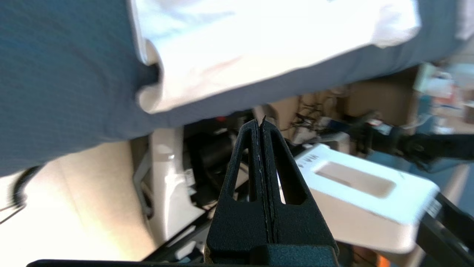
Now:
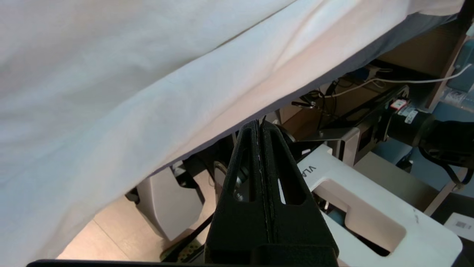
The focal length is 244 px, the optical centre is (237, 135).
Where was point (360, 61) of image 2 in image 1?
[342, 73]
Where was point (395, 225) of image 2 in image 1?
[387, 181]
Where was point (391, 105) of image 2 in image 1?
[370, 123]
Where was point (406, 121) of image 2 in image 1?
[385, 133]
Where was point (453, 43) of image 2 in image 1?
[412, 99]
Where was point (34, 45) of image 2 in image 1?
out of view
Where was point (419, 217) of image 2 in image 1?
[404, 176]
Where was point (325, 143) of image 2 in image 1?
[322, 142]
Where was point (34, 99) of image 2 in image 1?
[189, 11]
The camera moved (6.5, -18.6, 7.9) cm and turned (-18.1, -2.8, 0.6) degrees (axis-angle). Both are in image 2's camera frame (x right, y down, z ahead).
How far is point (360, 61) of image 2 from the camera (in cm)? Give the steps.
Match in image 1: (342, 73)
Lens distortion: small
With the camera's turn undone = (342, 73) rotated by (18.1, 2.8, -0.6) degrees = (373, -24)
Shift in y = -24 - 61 = -85 px
Pixels from centre = -24 - 135 = -159 px
Depth = (focal length * move down - pixels from centre * move ahead) / shift = (244 * (-18.6) - (-159) * 7.9) / (-85) = (-4538.4 - (-1256.1)) / (-85) = -3282.3 / (-85) = 38.6 cm
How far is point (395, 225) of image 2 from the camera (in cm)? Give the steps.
Match in image 1: (387, 181)
Lens distortion: small
With the camera's turn undone = (387, 181) rotated by (18.1, 2.8, -0.6) degrees = (403, 102)
Shift in y = 102 - 225 = -123 px
Pixels from centre = 102 - 135 = -33 px
Depth = (focal length * move down - pixels from centre * move ahead) / shift = (244 * (-18.6) - (-33) * 7.9) / (-123) = (-4538.4 - (-260.7)) / (-123) = -4277.7 / (-123) = 34.8 cm
